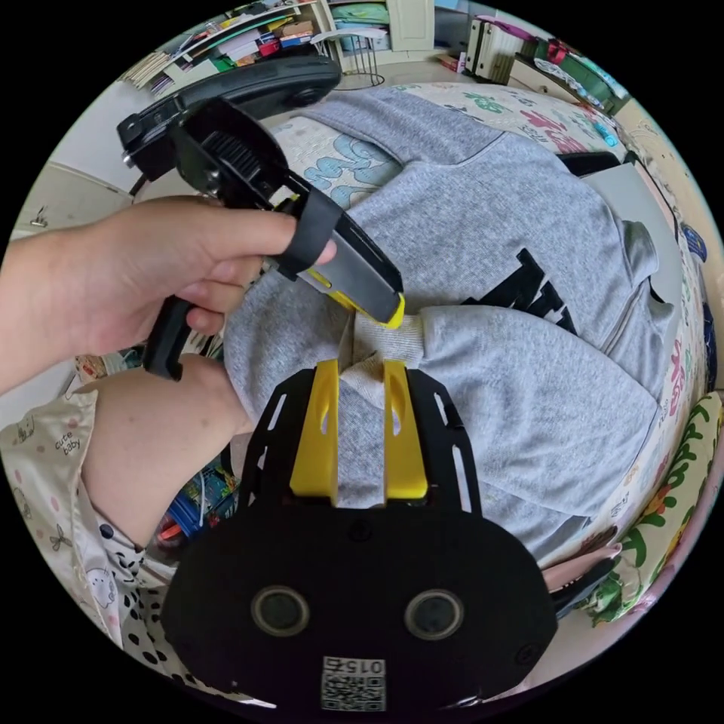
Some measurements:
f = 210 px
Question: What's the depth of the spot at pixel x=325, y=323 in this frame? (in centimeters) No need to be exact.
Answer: Around 25 cm.

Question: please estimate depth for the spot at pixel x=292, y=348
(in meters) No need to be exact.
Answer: Looks like 0.25 m.

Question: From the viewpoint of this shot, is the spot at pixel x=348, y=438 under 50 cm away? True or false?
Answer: true

